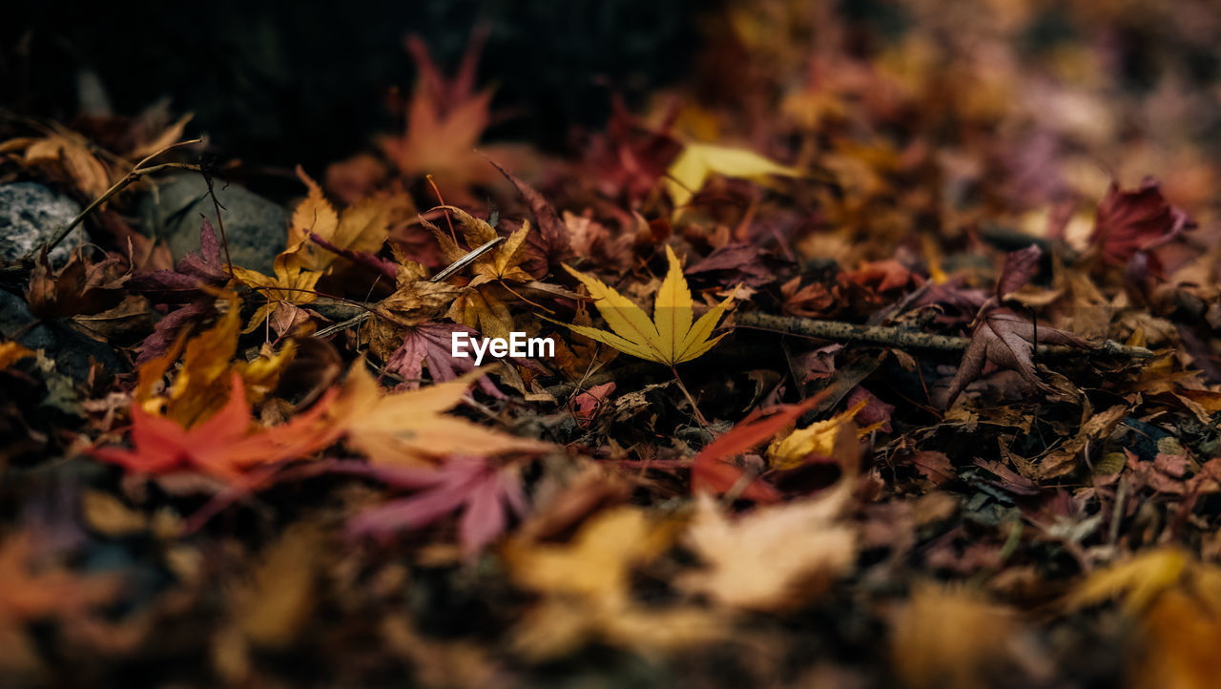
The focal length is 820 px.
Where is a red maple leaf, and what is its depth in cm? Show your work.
Position in the image: (221, 441)
Opposite edges: (90, 453), (341, 428)
Span in pixels = √((341 - 90)² + (453 - 428)²) = 252 px
True span ≈ 6.7 cm
Depth = focal length · true span / span in pixels = 820 · 6.7 / 252 = 21.8 cm
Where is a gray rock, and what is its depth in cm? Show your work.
Position in the image: (237, 213)
Opposite edges: (143, 200), (287, 239)
Span in pixels = √((287 - 143)² + (239 - 200)²) = 149 px
True span ≈ 5.9 cm
Depth = focal length · true span / span in pixels = 820 · 5.9 / 149 = 32.5 cm
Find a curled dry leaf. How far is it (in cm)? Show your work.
Position in the image: (417, 424)
Opposite edges: (334, 407), (548, 448)
Span in pixels = √((548 - 334)² + (448 - 407)²) = 218 px
True span ≈ 6.0 cm
Depth = focal length · true span / span in pixels = 820 · 6.0 / 218 = 22.6 cm
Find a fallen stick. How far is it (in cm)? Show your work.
Position in the image: (908, 335)
Opposite edges: (733, 323), (1154, 353)
Span in pixels = √((1154 - 733)² + (353 - 323)²) = 422 px
True span ≈ 15.0 cm
Depth = focal length · true span / span in pixels = 820 · 15.0 / 422 = 29.1 cm
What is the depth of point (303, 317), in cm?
27.6
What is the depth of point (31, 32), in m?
0.353
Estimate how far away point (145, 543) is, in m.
0.197
